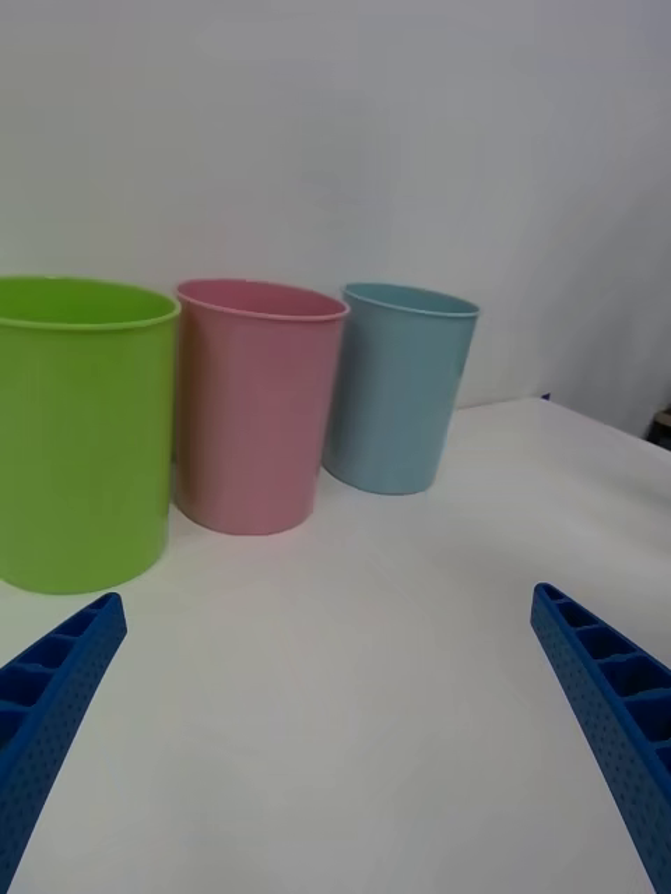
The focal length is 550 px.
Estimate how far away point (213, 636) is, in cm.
40.6
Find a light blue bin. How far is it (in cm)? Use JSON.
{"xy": [400, 391], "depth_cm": 58.0}
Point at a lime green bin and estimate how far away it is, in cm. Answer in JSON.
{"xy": [78, 435], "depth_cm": 37.4}
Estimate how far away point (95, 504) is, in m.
0.40
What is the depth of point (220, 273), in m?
0.57
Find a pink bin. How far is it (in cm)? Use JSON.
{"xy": [253, 411], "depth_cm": 46.7}
